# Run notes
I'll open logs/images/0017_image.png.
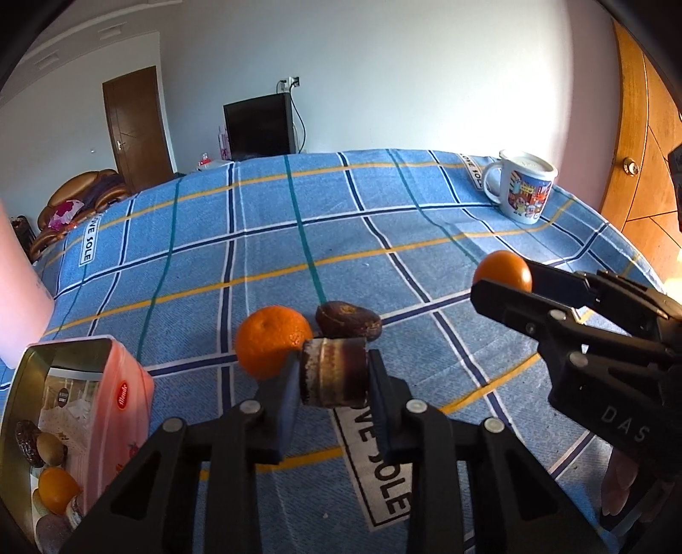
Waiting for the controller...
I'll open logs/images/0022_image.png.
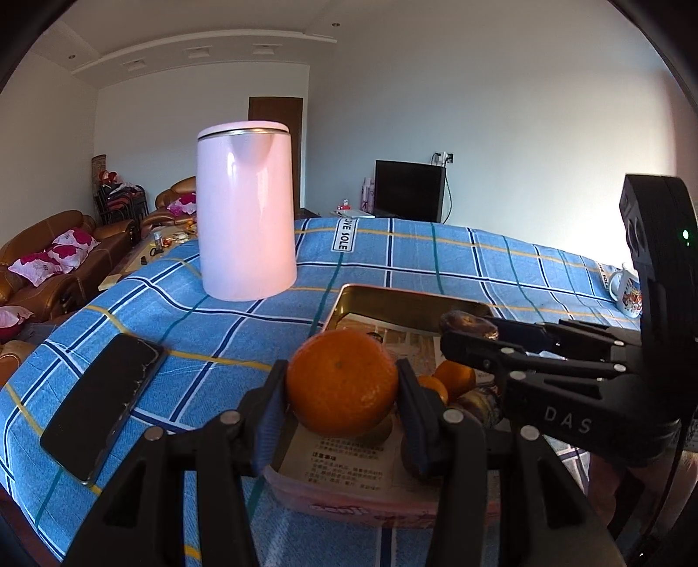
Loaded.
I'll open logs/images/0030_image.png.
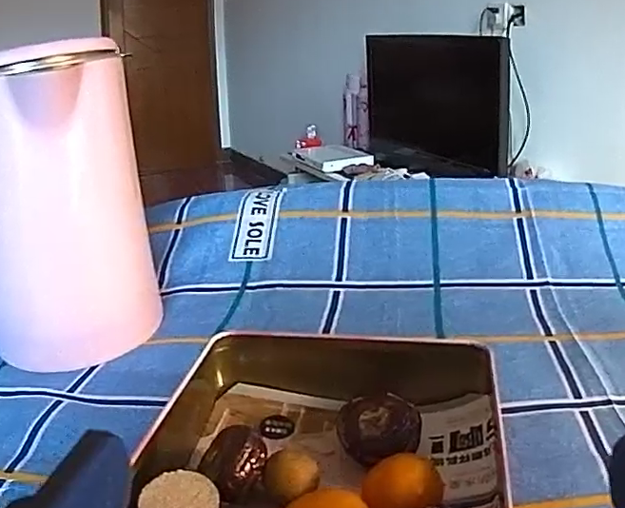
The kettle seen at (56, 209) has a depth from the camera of 34.3 cm.
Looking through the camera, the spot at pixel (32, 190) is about 33.3 cm away.
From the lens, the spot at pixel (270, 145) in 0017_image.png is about 143.5 cm away.
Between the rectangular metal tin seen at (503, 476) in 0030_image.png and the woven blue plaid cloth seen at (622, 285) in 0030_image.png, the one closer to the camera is the rectangular metal tin.
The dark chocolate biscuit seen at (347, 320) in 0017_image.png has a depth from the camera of 15.1 cm.
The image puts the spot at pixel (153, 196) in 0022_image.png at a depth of 300.3 cm.
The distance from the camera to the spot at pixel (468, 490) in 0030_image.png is 24.2 cm.
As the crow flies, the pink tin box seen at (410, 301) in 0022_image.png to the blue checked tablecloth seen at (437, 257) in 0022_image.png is 19.7 cm.
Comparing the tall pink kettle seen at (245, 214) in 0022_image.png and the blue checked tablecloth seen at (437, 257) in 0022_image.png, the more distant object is the blue checked tablecloth.
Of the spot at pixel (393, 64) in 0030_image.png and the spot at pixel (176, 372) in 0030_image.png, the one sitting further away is the spot at pixel (393, 64) in 0030_image.png.
